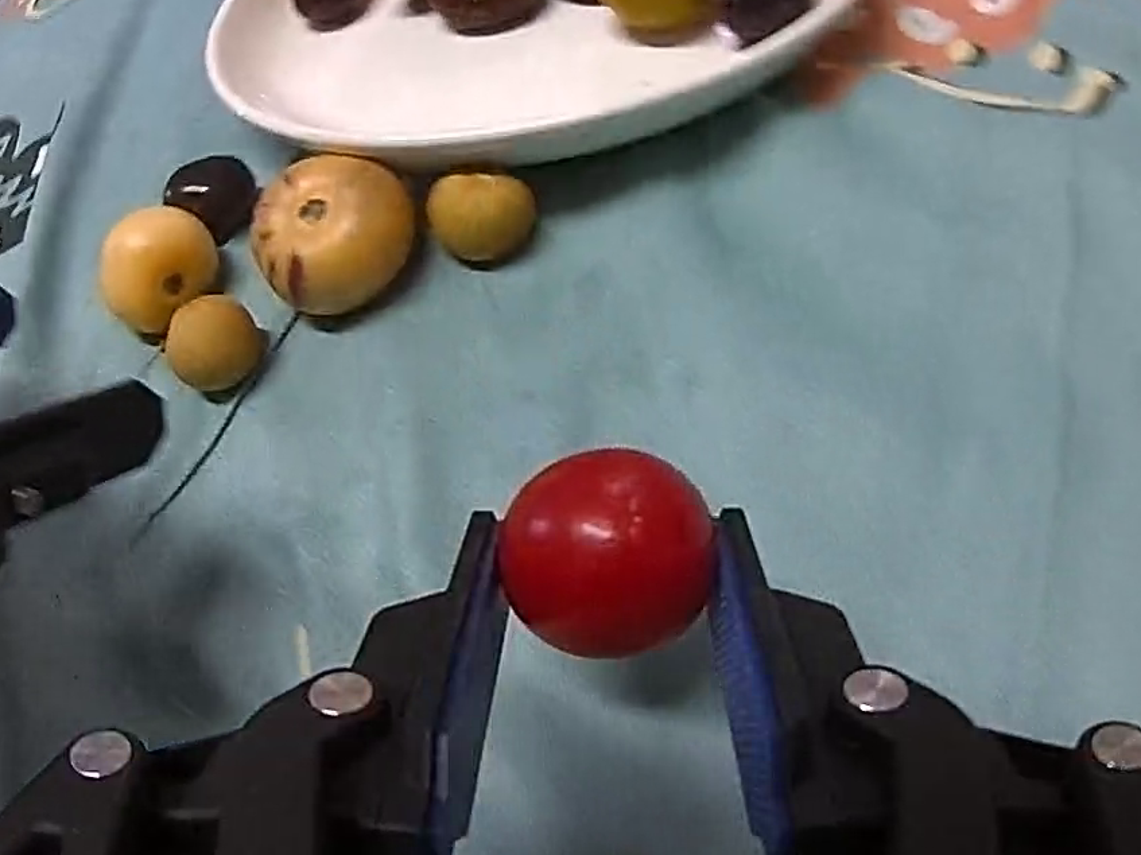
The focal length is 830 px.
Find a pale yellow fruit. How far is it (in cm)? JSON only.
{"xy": [160, 265], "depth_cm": 21.4}
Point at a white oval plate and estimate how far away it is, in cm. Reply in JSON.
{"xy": [420, 80], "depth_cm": 27.7}
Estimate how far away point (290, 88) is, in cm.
28.2
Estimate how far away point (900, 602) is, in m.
0.145
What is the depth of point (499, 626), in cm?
10.6
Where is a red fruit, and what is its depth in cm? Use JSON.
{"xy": [608, 555], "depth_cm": 10.2}
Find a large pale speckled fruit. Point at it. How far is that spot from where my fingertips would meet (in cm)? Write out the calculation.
Where the fingertips would meet: pixel (618, 554), depth ~ 12.9 cm
Large pale speckled fruit: pixel (333, 229), depth ~ 20.4 cm
Ahead = object depth - fingertip depth = 20.4 - 12.9 = 7.5 cm
Right of the fingertips ~ -7.3 cm
Down from the fingertips ~ -6.1 cm
Total distance = sqrt(ahead**2 + right**2 + down**2) = sqrt(7.5**2 + (-7.3)**2 + (-6.1)**2) = 12.1 cm
